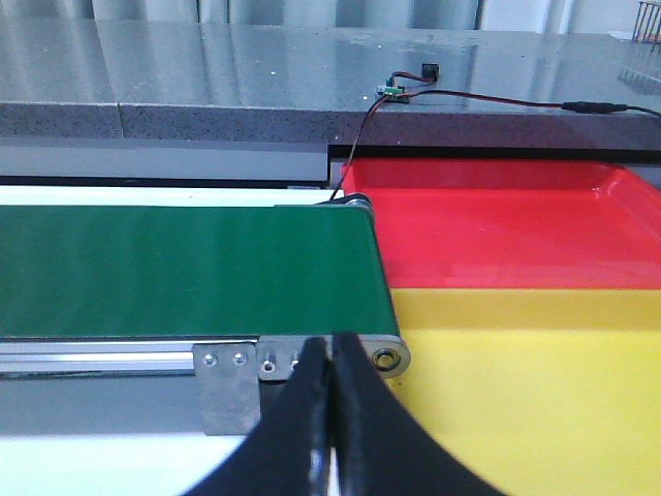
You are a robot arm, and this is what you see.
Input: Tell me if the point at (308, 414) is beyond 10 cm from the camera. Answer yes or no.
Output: No
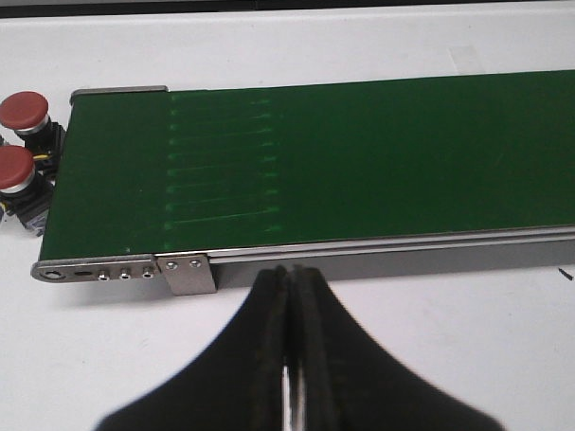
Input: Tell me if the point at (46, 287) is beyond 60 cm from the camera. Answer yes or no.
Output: No
